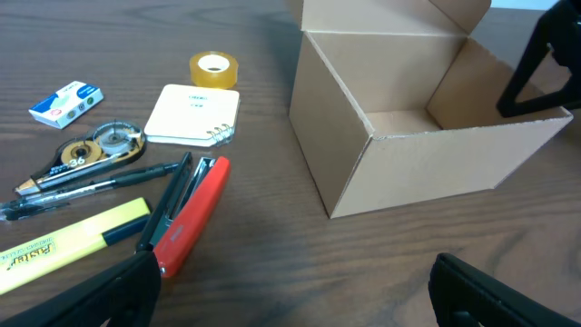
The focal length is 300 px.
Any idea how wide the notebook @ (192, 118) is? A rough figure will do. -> 80mm
